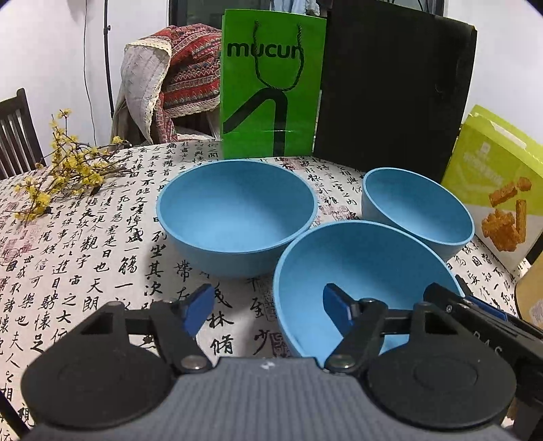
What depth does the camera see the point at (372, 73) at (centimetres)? 34.9 cm from the camera.
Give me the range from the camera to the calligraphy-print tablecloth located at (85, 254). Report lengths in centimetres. About 25.7 cm from the camera.
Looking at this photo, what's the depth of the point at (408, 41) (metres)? It's 0.286 m away.
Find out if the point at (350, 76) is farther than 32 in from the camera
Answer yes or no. no
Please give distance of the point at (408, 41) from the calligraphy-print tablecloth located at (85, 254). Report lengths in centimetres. About 57.2 cm, straight-line.
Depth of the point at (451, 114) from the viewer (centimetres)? Roughly 31.9 cm.
